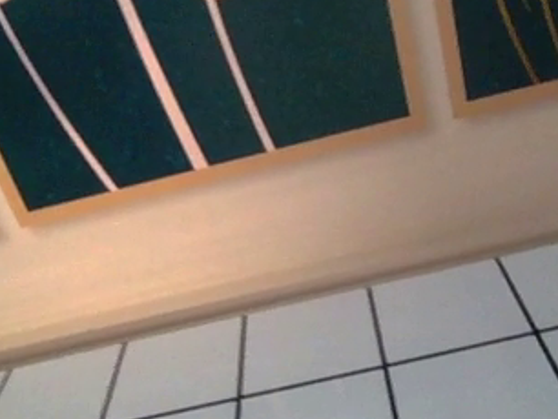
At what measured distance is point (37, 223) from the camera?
57.5 cm

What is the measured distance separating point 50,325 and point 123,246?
0.323 feet

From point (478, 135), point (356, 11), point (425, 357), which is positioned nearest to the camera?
point (425, 357)

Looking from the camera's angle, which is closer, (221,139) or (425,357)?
(425,357)

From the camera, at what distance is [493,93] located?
533 mm

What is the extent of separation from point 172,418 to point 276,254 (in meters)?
0.161

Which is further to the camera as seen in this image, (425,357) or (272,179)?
(272,179)

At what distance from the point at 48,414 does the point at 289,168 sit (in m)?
0.253

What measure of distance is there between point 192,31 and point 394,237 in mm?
222

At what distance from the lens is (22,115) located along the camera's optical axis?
0.541m

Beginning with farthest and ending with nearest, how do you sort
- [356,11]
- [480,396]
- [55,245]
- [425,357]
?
[55,245] → [356,11] → [425,357] → [480,396]

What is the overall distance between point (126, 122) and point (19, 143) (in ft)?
0.274

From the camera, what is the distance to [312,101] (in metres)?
0.536

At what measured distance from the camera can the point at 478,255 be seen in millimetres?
571

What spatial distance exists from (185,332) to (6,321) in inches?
6.29

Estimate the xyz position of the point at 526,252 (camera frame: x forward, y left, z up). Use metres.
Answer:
(0.538, -0.187, -0.033)

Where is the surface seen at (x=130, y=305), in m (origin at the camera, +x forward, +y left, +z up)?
(0.596, 0.122, -0.079)

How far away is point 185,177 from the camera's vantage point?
0.560m

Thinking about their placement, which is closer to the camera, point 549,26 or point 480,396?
point 480,396

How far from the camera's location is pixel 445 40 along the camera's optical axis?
51.8 cm

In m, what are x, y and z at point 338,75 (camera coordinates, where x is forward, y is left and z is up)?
(0.529, -0.043, 0.097)

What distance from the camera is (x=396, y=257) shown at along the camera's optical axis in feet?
1.906

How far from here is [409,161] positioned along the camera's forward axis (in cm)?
55.3
